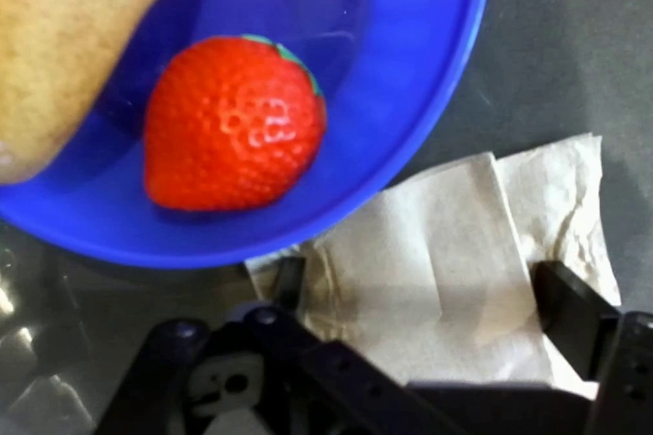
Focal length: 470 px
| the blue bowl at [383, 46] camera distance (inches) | 5.1 |
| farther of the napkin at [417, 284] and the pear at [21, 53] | napkin |
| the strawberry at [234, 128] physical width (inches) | 1.7 |
